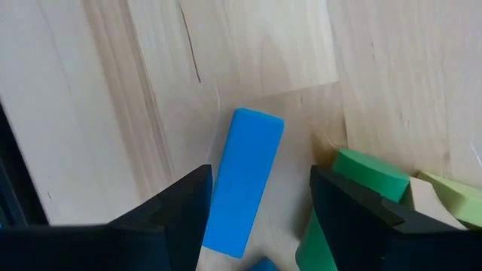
Straight-line distance, the green block at column 370, row 177 to the blue bar at column 246, row 181? In cm, please.
5 centimeters
the depth at the blue bar? In cm, please.
12 centimeters
Please estimate the real-world length of the blue bar, taking its longest visible dimension. In cm, please.
8 centimeters
Looking at this photo, what's the depth of the green block? In cm, please.
10 centimeters
